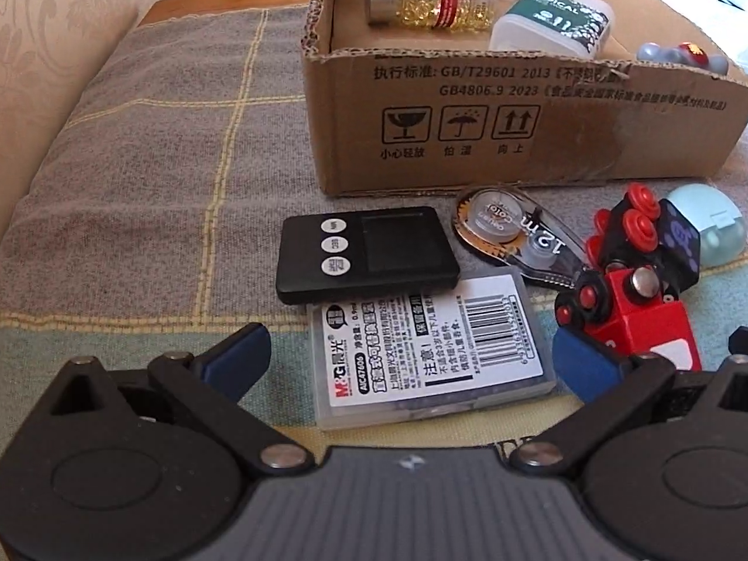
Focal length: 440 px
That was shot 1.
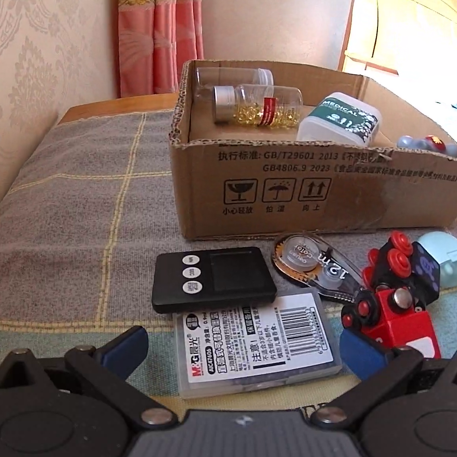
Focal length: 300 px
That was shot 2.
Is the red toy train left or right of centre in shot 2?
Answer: Right
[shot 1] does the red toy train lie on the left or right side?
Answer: Right
